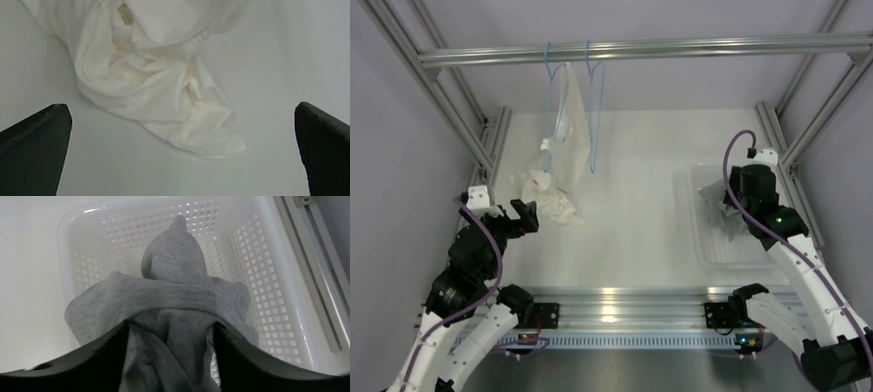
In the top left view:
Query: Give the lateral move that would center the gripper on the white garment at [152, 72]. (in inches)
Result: It comes to 1 in to the left.
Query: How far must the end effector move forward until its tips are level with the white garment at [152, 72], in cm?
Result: Still 17 cm.
